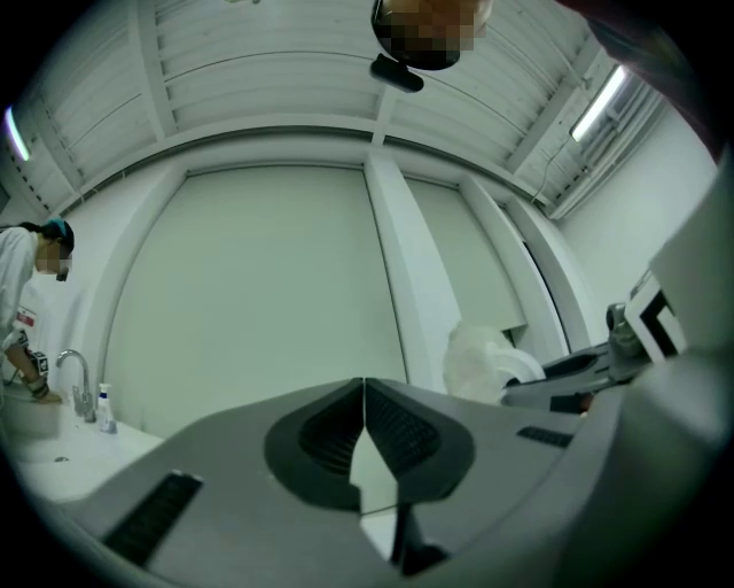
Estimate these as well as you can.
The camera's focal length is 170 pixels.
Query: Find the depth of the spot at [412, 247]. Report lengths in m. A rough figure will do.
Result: about 0.75m
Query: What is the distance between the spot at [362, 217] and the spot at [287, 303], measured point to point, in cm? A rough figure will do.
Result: about 67cm
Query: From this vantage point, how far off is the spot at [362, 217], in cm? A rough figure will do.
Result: about 100cm
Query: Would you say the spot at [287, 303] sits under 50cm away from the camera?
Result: no
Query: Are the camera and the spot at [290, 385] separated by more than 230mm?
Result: yes
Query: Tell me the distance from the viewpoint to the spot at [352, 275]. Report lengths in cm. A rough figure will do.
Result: about 82cm
